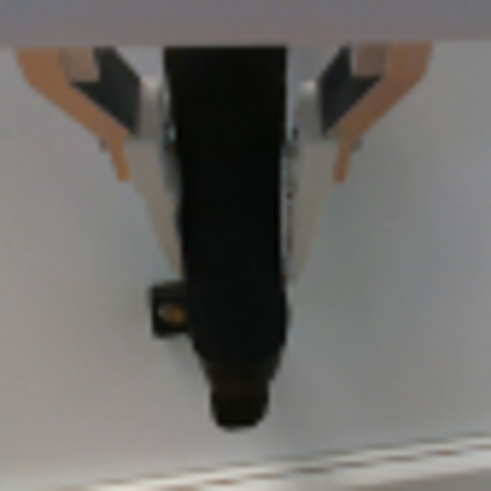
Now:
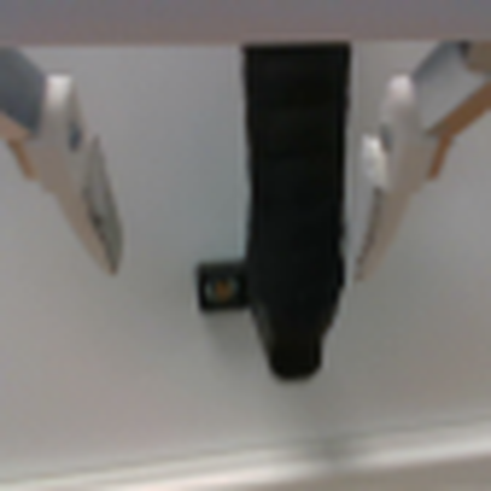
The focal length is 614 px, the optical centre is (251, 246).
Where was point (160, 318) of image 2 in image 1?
out of view
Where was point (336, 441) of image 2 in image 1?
out of view
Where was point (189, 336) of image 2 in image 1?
out of view
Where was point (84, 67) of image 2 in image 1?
out of view
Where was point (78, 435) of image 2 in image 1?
out of view
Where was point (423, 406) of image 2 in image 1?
out of view
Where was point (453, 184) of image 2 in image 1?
out of view
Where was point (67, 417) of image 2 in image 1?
out of view
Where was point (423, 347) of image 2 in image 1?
out of view
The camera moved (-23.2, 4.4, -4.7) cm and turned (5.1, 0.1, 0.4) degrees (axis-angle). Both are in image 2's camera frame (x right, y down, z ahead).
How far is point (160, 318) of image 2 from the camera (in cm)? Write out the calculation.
Same point in image 1: out of view, so can't triangulate
Estimated depth: about 26.5 cm
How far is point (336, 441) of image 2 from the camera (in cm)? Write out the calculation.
Same point in image 1: out of view, so can't triangulate
Estimated depth: about 29.7 cm
